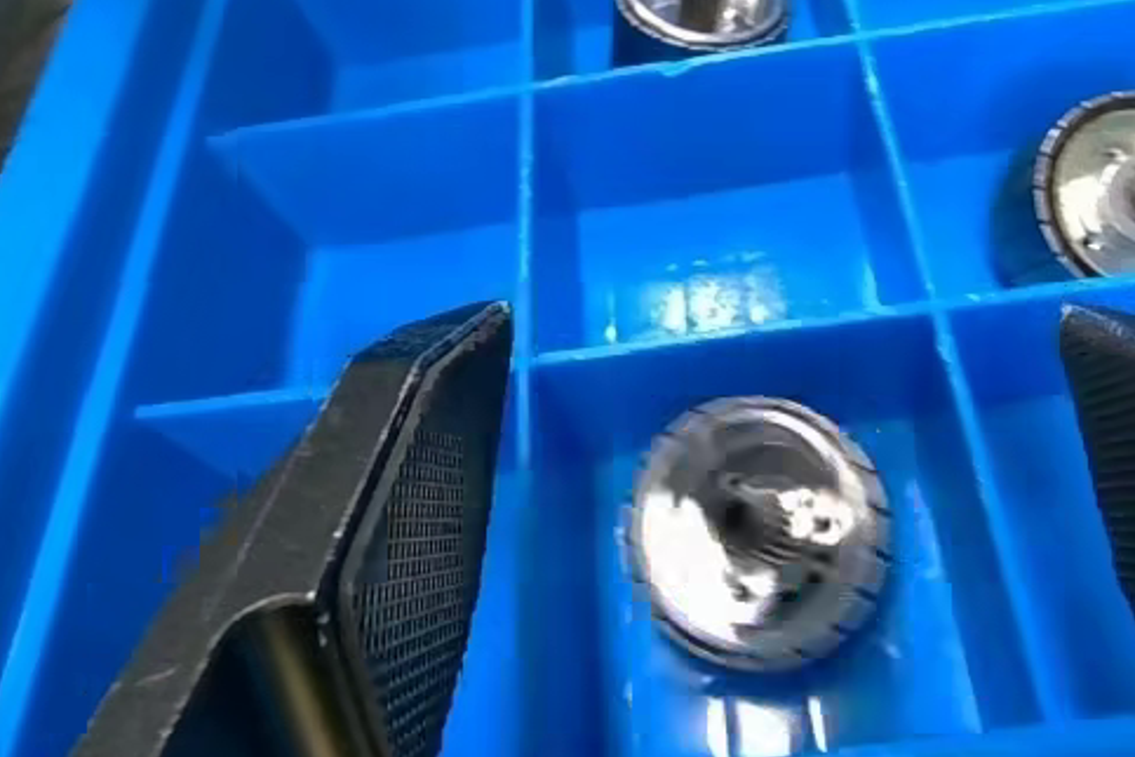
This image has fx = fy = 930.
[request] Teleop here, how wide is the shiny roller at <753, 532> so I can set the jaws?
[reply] about 3.4 centimeters
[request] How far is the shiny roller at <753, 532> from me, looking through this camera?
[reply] about 11.9 centimeters
